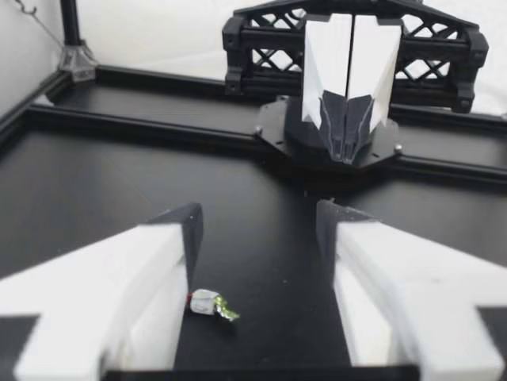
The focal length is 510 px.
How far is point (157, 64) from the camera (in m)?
0.884
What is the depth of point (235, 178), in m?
0.614
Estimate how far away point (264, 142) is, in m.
0.659
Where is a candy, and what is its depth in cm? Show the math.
Position in the image: (210, 303)
Opposite edges: (212, 315), (217, 293)
Span in the image = √((217 - 212)² + (315 - 293)²) = 23 px
Physical span ≈ 1.9 cm
Distance from the camera = focal length × physical span / span in the image = 510 × 1.9 / 23 = 42.1 cm
